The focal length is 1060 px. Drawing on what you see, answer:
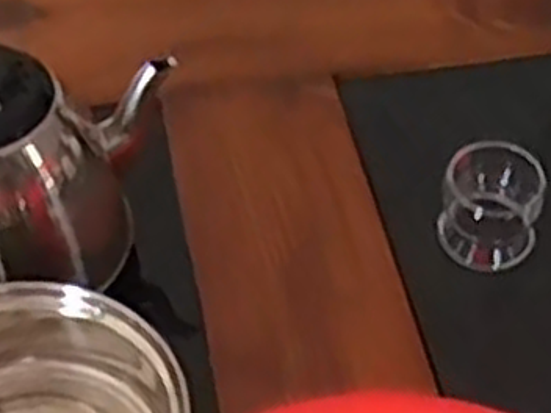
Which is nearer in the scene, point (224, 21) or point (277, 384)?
point (277, 384)

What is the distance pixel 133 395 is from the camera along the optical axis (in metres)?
0.562

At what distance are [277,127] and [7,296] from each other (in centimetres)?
27.8

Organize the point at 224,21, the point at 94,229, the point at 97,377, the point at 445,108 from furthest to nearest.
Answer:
the point at 224,21
the point at 445,108
the point at 94,229
the point at 97,377

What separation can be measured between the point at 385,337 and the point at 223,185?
6.01 inches

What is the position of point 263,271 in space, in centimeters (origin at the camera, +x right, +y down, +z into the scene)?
(-0.7, 3.9, 64.7)

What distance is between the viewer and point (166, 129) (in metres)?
0.737

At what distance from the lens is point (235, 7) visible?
0.809 meters

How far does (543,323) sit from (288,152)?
204mm

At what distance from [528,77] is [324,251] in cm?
22.4

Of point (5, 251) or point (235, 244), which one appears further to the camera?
point (235, 244)

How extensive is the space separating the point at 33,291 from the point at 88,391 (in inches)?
3.32

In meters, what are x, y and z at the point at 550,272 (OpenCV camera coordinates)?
(0.174, 0.042, 0.660)

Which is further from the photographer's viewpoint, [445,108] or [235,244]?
[445,108]

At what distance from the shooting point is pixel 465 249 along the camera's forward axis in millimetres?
669

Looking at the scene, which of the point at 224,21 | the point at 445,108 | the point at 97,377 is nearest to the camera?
the point at 97,377

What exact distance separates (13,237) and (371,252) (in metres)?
0.214

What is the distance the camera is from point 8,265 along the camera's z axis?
590mm

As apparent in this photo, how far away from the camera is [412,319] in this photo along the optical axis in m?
0.632

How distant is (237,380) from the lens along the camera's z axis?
2.009ft

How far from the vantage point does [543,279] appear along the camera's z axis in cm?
65.8

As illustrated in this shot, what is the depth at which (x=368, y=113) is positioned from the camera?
2.393 feet

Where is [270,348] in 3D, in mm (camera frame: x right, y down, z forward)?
(-3, 82, 616)
